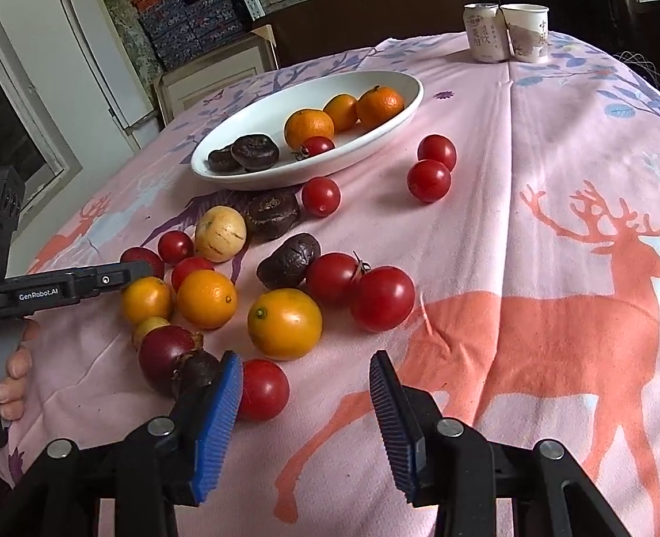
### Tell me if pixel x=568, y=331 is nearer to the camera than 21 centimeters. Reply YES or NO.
YES

